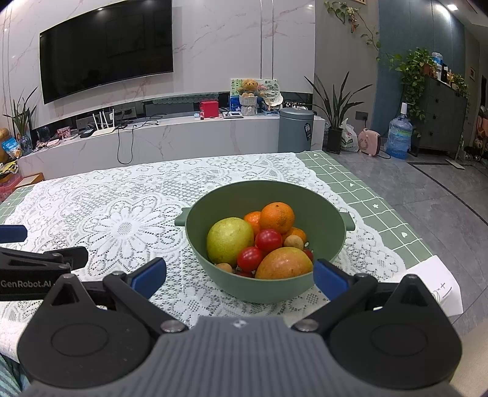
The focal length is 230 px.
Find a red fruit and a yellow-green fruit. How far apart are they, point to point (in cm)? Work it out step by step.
Red fruit: at (249, 258), depth: about 26.7 cm
Yellow-green fruit: at (231, 234), depth: about 28.7 cm
Difference across the image: about 3.4 cm
Depth difference = 28.7 - 26.7 = 2.0 cm
Total distance = sqrt(difference across the image^2 + depth difference^2) = sqrt(3.4^2 + 2.0^2) = 3.9 cm
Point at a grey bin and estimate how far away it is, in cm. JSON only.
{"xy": [295, 122], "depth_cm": 145.5}
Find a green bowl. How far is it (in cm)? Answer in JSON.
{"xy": [324, 225], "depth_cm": 30.7}
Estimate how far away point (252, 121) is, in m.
1.63
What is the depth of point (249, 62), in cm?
160.4
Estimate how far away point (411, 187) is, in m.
1.41
